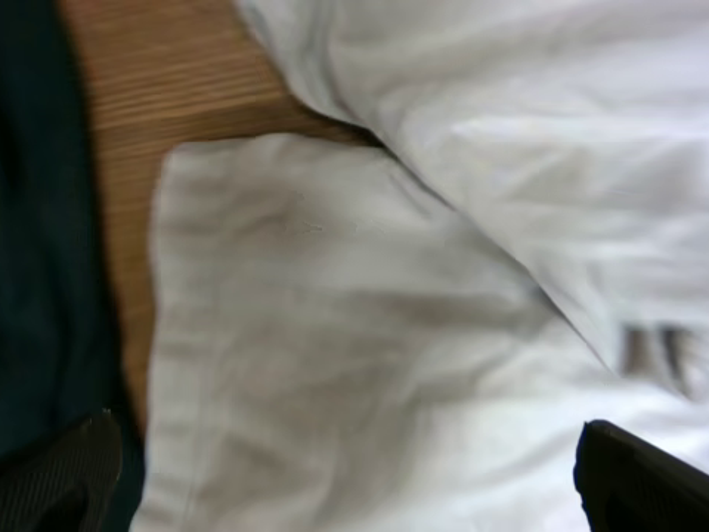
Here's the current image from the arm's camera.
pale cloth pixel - (468, 325)
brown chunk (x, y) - no brown chunk in view
